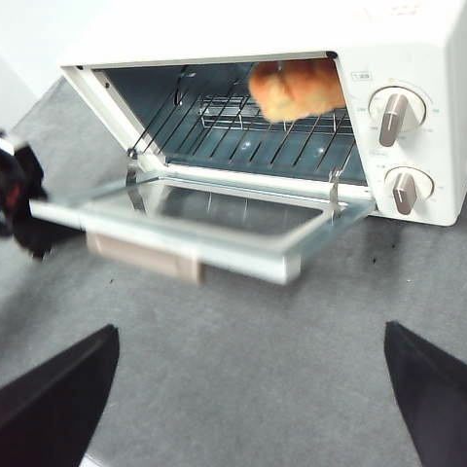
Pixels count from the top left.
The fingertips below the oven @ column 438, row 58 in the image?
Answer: Yes.
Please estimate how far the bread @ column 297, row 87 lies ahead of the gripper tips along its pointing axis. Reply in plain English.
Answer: Along the gripper's pointing direction, the bread @ column 297, row 87 lies ahead of the fingertips by 10 inches.
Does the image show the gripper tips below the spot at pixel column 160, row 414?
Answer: No.
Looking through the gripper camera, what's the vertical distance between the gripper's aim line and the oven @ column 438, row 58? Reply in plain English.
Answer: To bring the jaws onto the oven @ column 438, row 58 vertically in the wrist view, the gripper should travel 3 inches up.
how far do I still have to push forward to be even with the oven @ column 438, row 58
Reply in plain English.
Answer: Moving straight along its axis, the tool tip reaches the level of the oven @ column 438, row 58 after 6 inches.
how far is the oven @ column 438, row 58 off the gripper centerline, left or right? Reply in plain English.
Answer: Taken left-right from the claw, the oven @ column 438, row 58 is located 4 inches to the right.
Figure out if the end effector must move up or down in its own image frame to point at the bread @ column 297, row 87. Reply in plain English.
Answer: Going by the hand-eye camera, the hand must shift toward the bread @ column 297, row 87 up.
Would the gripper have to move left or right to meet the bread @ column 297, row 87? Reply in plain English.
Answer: To grasp the bread @ column 297, row 87, the jaws have to slide right.
